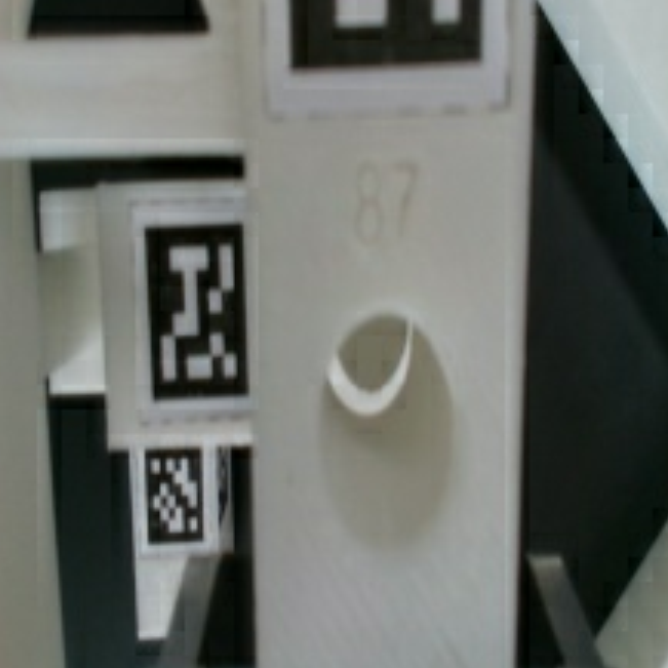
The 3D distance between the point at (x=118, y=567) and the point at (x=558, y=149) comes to 20 centimetres.
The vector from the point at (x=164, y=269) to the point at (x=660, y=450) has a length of 19 centimetres.
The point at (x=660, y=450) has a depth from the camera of 19 centimetres.
